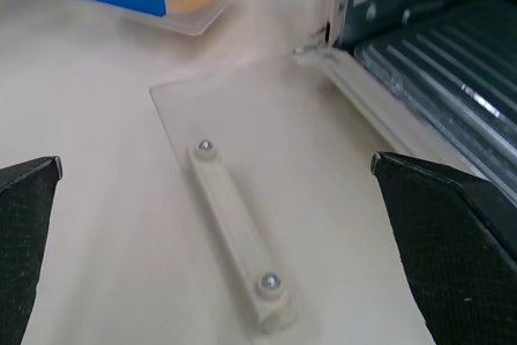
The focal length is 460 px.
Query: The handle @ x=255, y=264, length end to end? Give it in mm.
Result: 123 mm.
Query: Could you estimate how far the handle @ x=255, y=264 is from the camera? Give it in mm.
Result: 240 mm.
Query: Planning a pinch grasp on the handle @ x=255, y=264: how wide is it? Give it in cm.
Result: 2 cm.
